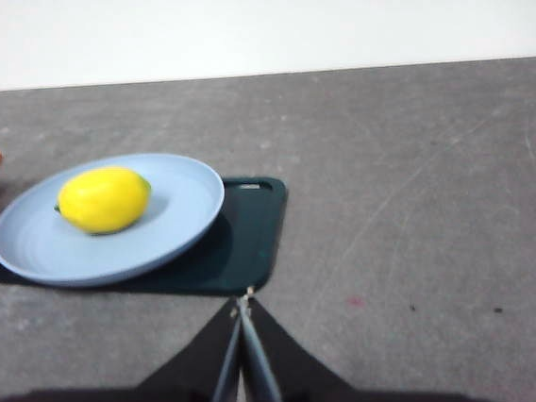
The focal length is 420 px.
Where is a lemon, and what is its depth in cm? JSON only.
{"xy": [104, 198], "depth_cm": 35.0}
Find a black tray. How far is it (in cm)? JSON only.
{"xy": [248, 237], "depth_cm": 36.0}
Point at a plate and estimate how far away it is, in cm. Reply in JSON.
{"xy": [178, 222], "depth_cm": 38.0}
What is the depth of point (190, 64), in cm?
74.6
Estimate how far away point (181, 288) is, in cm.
31.7
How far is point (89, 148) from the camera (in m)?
0.56
